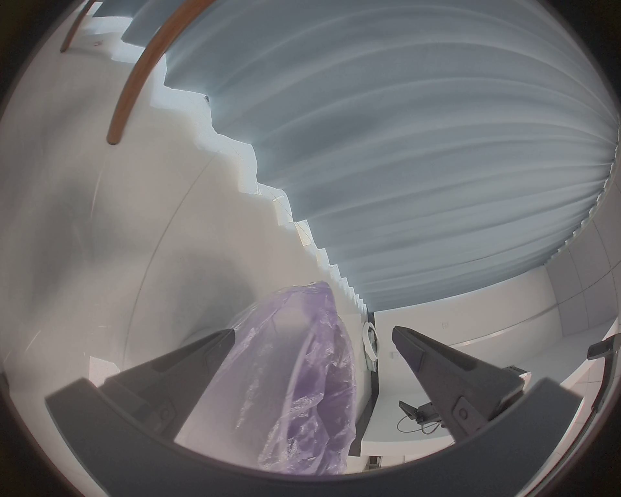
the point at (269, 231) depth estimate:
21 in.
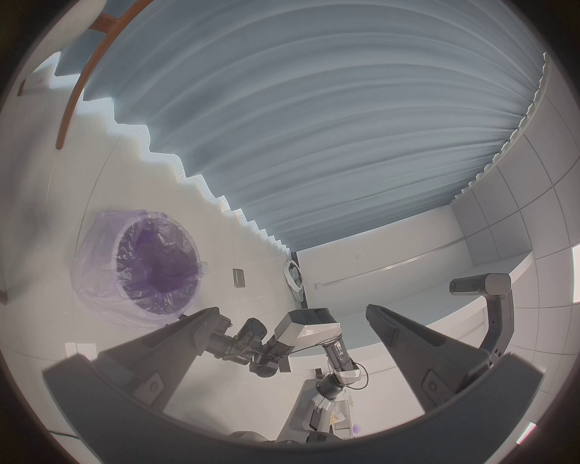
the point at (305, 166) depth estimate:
32 in.
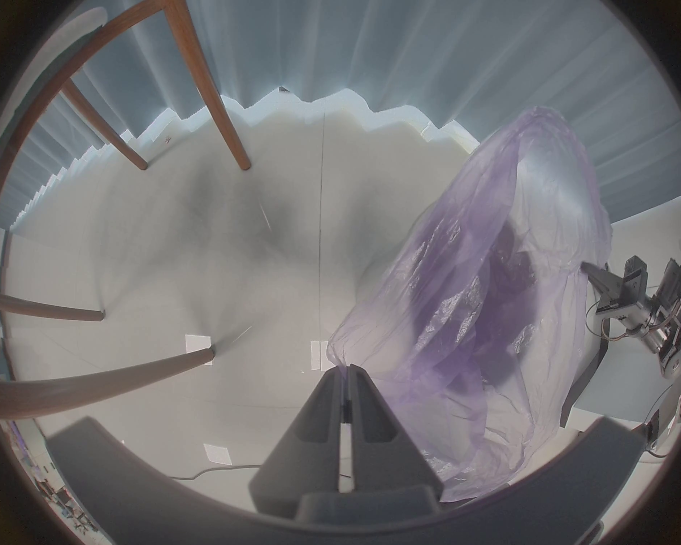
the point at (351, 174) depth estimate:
16 in.
